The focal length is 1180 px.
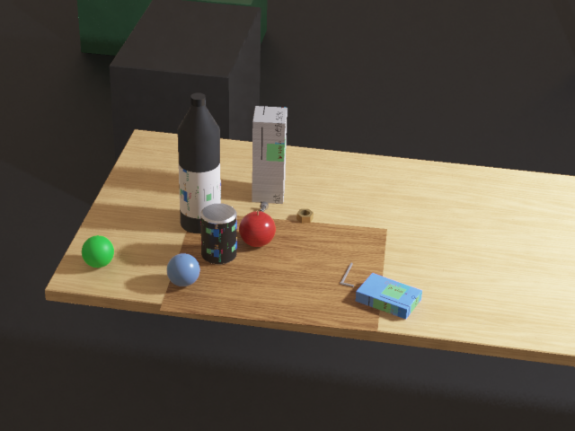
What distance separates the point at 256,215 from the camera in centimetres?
248.5

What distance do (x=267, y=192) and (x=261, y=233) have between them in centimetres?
19.4

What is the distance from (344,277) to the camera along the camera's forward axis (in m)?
2.42

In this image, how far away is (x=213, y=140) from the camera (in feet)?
7.98

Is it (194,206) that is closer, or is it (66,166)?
(194,206)

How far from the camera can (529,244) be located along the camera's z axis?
2.55 metres

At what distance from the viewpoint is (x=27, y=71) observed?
16.926 ft

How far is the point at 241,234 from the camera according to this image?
2490 millimetres

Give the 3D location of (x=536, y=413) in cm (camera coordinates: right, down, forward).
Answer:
(72.5, 57.6, 343.8)

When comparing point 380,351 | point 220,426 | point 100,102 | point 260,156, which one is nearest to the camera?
point 260,156

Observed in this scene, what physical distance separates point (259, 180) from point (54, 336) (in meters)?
1.32

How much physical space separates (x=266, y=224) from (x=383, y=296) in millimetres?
305

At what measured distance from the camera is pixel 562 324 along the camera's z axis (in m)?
2.32

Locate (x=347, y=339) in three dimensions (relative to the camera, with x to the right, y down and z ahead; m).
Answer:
(0.187, 0.389, 3.694)

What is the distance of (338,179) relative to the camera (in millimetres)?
2749

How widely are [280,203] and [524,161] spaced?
219.7 cm

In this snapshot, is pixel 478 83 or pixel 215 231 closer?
pixel 215 231
